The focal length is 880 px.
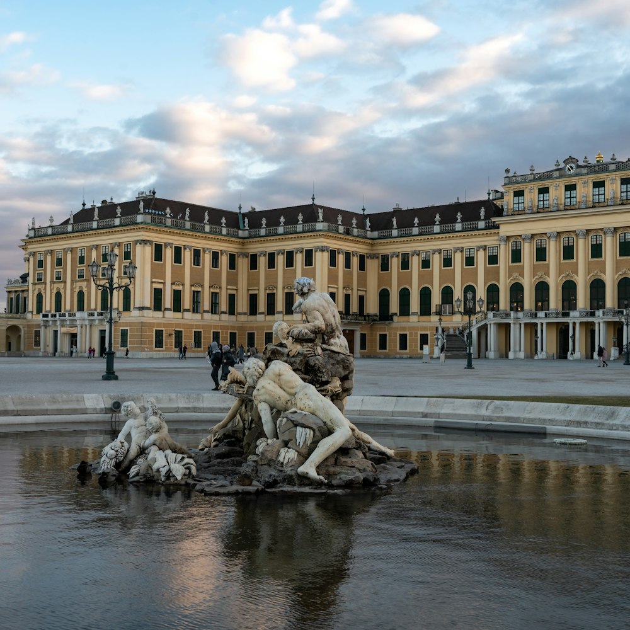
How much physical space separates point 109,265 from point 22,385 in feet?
29.3

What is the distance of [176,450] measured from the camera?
10.8 m

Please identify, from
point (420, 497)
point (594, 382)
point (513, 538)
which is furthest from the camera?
point (594, 382)

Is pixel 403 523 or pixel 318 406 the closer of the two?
pixel 403 523

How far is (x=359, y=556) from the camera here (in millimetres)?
6781

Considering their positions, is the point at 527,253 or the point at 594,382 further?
the point at 527,253

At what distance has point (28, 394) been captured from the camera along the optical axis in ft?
63.2

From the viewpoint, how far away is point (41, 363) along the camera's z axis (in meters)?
54.4

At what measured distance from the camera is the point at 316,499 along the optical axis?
30.2ft

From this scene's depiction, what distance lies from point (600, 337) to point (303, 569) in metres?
67.7

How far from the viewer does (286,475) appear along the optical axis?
9.75 metres

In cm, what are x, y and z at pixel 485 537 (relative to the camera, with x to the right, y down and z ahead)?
(146, 190, 748)

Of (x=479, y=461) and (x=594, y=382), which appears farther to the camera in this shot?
(x=594, y=382)

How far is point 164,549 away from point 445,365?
154 ft

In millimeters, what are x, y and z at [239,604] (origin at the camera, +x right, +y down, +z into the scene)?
(-478, 1839, 5559)

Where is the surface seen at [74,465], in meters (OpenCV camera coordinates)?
(-3.12, 1.95, 11.34)

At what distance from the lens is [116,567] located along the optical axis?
6.36 meters

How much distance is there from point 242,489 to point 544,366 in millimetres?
43303

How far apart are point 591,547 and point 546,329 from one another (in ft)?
227

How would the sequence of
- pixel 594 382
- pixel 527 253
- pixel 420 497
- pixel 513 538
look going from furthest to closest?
pixel 527 253
pixel 594 382
pixel 420 497
pixel 513 538

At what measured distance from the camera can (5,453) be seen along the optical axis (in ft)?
40.1

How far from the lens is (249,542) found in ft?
23.6

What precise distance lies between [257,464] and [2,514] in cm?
295
